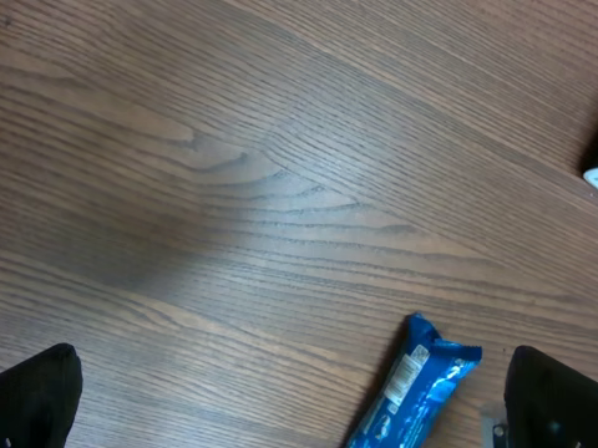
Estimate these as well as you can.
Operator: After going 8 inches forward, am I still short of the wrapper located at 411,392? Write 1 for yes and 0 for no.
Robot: 0
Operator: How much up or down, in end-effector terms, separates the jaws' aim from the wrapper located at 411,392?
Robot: 7.3 inches down
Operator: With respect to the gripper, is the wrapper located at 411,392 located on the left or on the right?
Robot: right
